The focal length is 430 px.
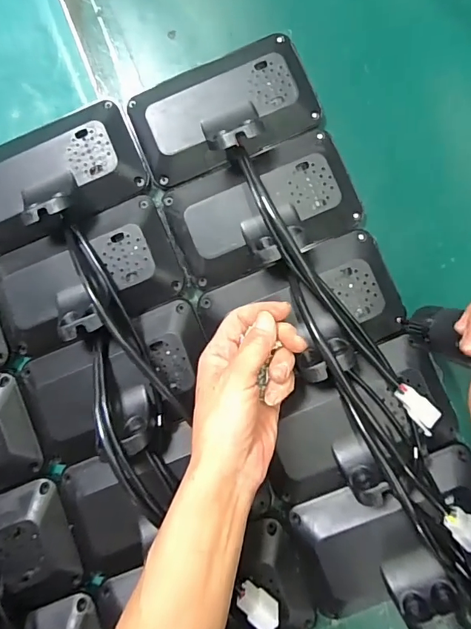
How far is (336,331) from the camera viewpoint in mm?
350

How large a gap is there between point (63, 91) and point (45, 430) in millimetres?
300

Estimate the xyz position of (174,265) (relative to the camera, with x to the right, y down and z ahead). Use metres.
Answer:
(-0.052, -0.045, 0.362)

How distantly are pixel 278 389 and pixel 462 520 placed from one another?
165mm

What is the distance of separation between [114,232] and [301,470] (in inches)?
9.44

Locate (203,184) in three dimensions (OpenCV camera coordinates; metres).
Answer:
(-0.027, -0.116, 0.361)

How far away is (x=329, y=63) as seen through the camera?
0.361m

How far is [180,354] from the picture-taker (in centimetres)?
35.9

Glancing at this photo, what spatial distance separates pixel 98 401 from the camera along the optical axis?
346 mm

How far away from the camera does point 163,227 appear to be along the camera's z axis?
1.185 feet

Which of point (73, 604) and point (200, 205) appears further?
point (73, 604)

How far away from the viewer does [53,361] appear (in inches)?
14.75

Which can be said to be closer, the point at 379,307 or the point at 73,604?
the point at 379,307

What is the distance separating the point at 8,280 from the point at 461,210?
1.289 ft

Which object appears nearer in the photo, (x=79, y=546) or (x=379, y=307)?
(x=379, y=307)

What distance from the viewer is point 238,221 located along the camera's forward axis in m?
0.348

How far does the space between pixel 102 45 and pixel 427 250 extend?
0.349 meters

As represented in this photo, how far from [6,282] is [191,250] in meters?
0.156

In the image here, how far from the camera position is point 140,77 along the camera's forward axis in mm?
355

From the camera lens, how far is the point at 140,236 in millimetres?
347

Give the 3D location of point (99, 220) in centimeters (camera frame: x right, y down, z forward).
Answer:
(-11.7, -8.3, 35.9)
